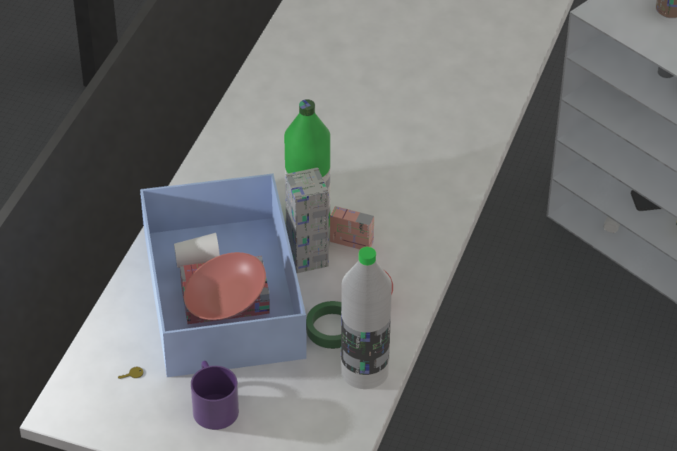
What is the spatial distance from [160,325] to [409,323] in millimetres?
471

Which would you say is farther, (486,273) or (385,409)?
(486,273)

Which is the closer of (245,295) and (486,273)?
(245,295)

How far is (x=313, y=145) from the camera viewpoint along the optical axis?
3.570 metres

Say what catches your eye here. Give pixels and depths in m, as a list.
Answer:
- mug [214,397]: 3.439 m
- box [307,219]: 3.572 m

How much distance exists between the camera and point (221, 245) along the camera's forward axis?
3.715m

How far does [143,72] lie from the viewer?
406.5cm

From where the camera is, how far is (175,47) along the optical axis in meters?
4.216

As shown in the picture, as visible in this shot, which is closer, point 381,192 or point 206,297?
point 206,297

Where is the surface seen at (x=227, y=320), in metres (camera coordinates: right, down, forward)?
(-0.209, 0.180, 3.573)

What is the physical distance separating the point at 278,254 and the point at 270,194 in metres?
0.120

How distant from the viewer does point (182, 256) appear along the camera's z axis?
359.8cm

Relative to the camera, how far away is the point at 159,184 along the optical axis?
4339 mm

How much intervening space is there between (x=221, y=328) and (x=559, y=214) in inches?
71.94

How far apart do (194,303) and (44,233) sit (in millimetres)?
424

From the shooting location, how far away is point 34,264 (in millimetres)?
3751

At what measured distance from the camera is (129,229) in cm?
422.0

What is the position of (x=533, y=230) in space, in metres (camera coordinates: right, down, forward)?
(0.515, 0.012, 5.007)
